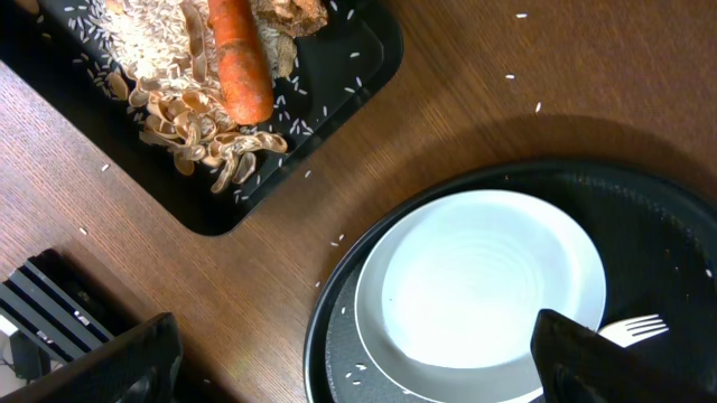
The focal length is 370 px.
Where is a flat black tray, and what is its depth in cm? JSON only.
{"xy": [335, 77], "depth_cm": 25.1}
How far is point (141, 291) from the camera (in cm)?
30.8
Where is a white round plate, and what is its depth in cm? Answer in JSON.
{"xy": [482, 279], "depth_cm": 28.7}
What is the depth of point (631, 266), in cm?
27.9
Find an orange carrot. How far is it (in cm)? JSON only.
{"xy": [239, 62], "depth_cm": 21.7}
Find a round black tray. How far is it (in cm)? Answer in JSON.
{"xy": [672, 224], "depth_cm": 26.7}
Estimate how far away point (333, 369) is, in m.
0.315
